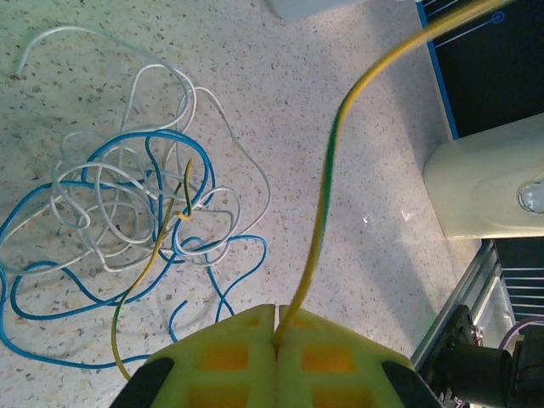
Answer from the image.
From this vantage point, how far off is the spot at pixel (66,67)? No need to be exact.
7 in
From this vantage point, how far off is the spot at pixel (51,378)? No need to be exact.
6 in
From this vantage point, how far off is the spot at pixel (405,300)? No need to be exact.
14 in
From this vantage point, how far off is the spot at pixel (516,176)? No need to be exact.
15 in
